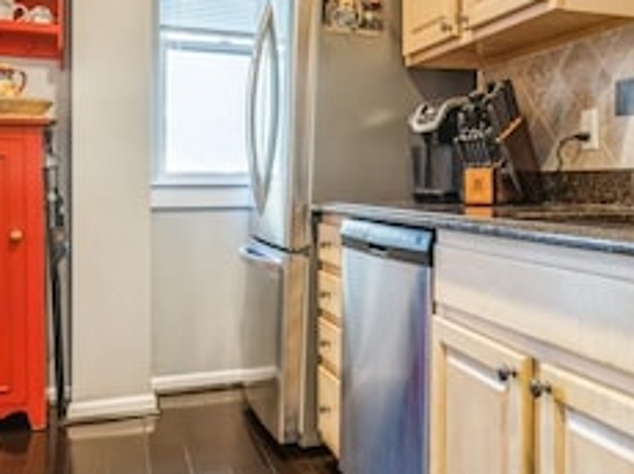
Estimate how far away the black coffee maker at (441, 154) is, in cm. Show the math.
Edge pixels: (437, 101), (431, 199)
Physical size ≈ 34.2 cm
Size in pixels = sqrt((437 - 431)^2 + (199 - 101)^2) = 98 px
Focal length ≈ 720 px
Depth = focal length * physical size / size in pixels = 720 * 34.2 / 98 = 251.3 cm
